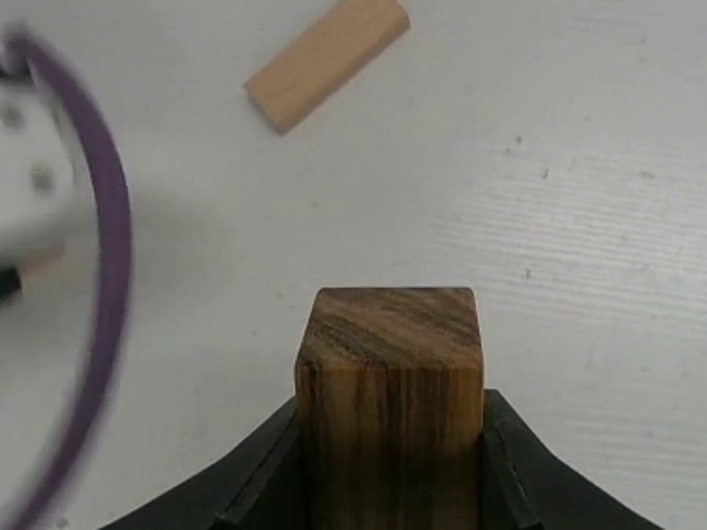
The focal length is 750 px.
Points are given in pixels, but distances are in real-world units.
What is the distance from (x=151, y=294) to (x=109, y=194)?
5.0 centimetres

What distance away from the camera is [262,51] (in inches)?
13.66

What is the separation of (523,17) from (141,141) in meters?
0.181

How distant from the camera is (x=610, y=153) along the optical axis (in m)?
0.315

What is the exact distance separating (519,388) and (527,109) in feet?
0.397

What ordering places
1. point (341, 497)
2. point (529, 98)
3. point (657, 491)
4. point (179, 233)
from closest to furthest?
point (341, 497), point (657, 491), point (529, 98), point (179, 233)

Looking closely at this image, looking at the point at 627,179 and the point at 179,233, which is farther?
the point at 179,233

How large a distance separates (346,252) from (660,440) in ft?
0.519

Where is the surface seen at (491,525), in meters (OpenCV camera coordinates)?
(0.021, 0.039, 0.109)

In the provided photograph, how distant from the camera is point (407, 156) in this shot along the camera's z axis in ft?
1.087

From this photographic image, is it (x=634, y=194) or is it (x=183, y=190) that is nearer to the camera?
(x=634, y=194)

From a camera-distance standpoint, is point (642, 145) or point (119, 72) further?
point (119, 72)

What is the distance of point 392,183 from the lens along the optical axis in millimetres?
331

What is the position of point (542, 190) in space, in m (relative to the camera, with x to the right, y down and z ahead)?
(0.082, -0.032, 0.319)

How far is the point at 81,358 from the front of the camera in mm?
351

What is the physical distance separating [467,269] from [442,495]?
0.205m

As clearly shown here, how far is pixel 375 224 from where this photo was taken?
331mm

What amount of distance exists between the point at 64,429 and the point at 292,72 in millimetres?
192

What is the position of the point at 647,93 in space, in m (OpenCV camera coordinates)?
(0.127, -0.074, 0.314)

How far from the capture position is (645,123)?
313 millimetres

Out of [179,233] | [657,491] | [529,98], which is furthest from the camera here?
[179,233]

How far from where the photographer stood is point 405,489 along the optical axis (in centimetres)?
12.4

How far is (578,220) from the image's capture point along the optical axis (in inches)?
12.41
